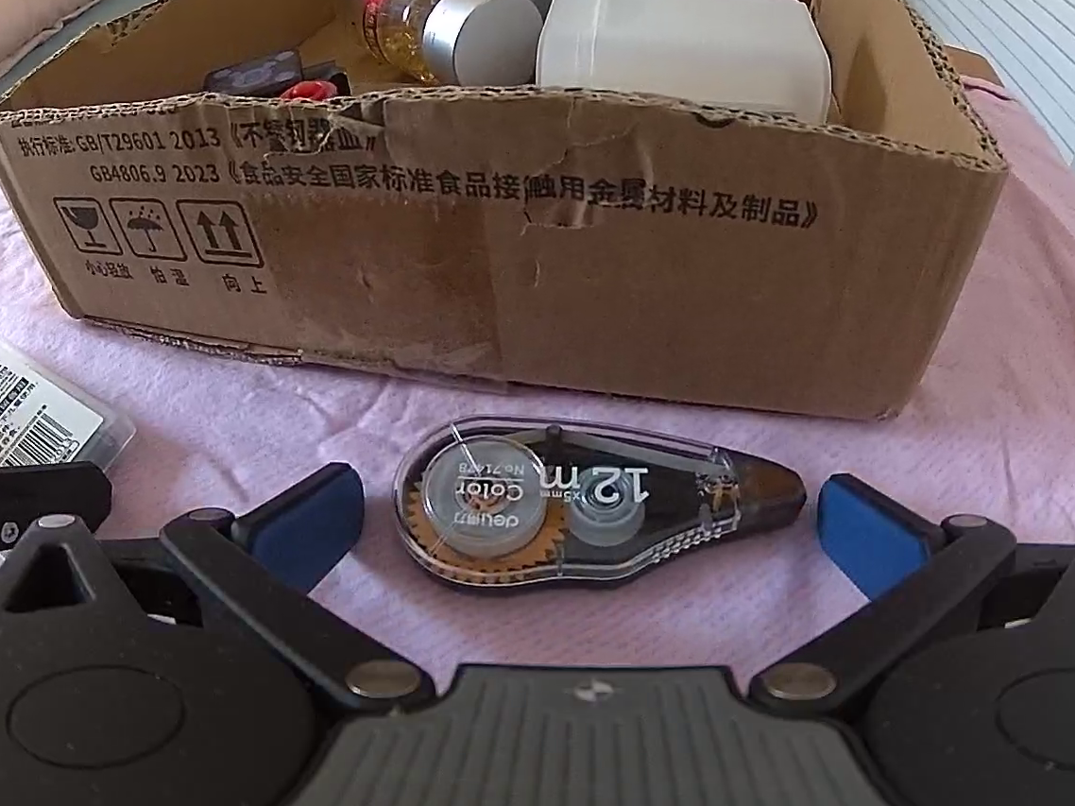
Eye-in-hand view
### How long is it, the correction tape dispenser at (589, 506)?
Looks like 8.6 cm.

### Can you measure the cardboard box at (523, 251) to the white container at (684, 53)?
I'd say 8.7 cm.

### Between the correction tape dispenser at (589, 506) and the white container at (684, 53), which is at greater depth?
The white container is more distant.

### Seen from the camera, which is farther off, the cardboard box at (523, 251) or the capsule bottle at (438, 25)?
The capsule bottle lies farther out.

